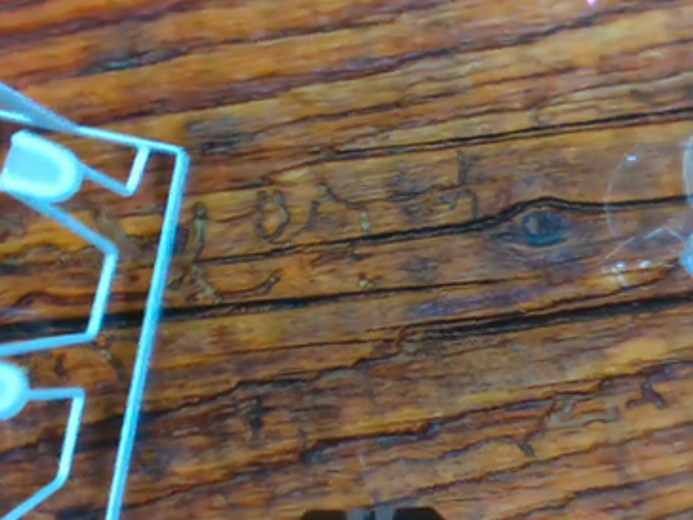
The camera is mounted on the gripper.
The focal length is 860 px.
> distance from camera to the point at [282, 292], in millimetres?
Roughly 446 millimetres from the viewpoint.
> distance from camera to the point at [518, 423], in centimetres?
Depth: 43.8 centimetres.
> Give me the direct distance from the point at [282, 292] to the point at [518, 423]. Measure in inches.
My estimate is 5.5 inches.
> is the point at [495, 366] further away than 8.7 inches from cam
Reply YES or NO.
YES
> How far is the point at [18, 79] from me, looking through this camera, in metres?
The point at [18, 79] sits about 0.457 metres away.
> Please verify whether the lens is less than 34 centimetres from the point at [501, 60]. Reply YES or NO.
NO
